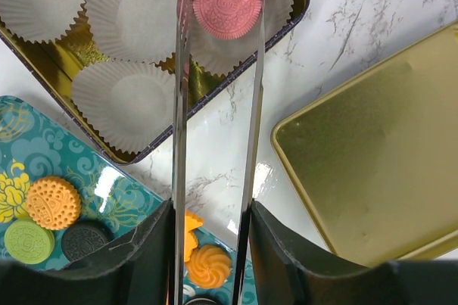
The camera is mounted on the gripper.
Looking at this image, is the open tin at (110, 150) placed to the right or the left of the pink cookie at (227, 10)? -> left
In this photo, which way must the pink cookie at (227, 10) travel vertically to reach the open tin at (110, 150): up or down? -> down
